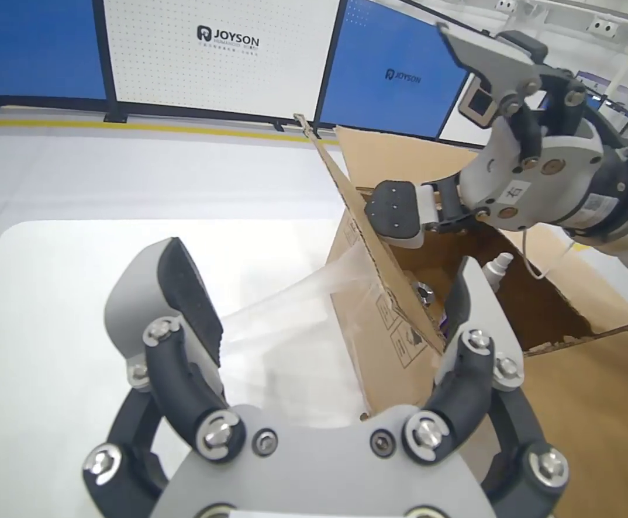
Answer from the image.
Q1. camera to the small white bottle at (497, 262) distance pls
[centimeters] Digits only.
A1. 34.6

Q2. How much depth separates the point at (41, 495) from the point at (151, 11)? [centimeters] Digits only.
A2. 132.5

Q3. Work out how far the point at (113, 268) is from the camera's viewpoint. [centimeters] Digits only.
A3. 37.7

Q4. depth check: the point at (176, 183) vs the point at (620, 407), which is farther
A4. point at (176, 183)

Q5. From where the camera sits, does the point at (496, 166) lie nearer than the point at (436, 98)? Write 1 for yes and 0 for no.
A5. 1

